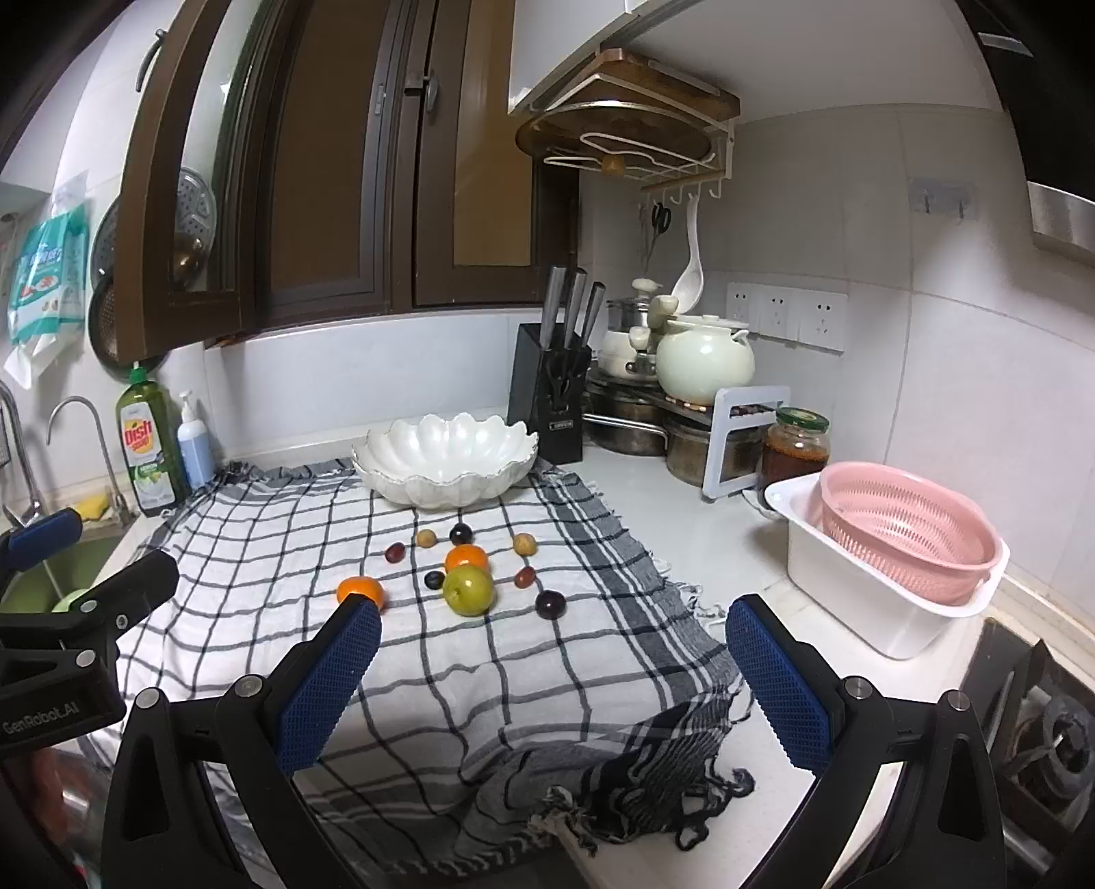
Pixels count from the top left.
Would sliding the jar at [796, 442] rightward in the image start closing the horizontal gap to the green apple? no
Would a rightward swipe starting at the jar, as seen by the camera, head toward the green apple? no
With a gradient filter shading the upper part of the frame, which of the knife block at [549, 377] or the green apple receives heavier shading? the knife block
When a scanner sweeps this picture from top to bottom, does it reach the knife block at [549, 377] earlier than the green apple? yes
